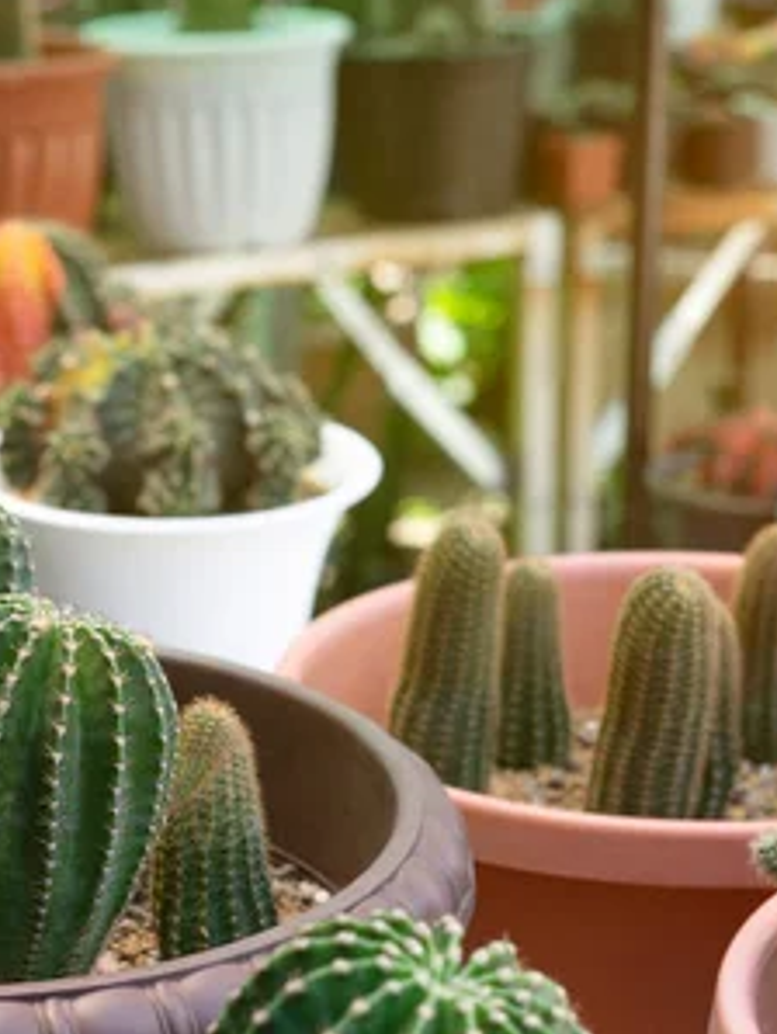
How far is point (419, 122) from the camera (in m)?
2.66
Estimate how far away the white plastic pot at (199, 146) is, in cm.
243.4
